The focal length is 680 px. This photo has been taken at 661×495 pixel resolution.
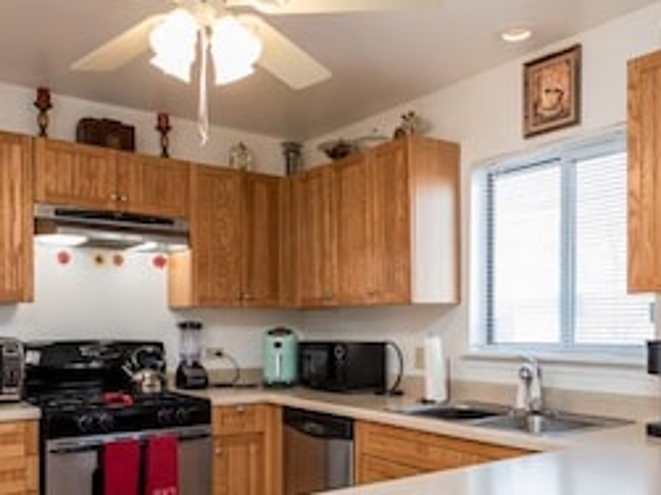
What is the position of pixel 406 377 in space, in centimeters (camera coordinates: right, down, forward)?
(43, 76, 378)

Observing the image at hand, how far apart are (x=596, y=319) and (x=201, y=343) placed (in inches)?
90.7

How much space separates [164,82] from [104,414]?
1697mm

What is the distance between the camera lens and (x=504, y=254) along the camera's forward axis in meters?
3.44

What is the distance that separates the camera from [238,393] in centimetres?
364

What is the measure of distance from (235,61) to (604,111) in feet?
5.47

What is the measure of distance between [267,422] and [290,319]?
1.09 m

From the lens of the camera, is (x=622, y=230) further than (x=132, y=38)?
Yes

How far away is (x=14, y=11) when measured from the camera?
2831 mm

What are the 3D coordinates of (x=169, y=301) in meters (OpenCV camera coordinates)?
(-0.95, 0.35, 4.03)

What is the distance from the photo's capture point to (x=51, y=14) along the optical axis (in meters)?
2.84

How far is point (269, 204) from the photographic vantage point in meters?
4.18

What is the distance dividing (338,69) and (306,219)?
37.7 inches

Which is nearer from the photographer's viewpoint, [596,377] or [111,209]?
[596,377]

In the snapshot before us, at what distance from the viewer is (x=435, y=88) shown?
373cm

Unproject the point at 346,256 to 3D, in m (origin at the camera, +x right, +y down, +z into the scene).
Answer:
(0.09, 0.08, 3.74)

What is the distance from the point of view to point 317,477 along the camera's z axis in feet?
10.7

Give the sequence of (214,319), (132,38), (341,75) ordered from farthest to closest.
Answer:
(214,319) → (341,75) → (132,38)

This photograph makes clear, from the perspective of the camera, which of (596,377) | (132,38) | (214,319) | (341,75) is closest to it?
(132,38)

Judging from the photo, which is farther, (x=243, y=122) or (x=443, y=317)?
(x=243, y=122)

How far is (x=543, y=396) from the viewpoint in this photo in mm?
2981

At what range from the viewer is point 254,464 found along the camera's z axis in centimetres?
349

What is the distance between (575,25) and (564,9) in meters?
0.17
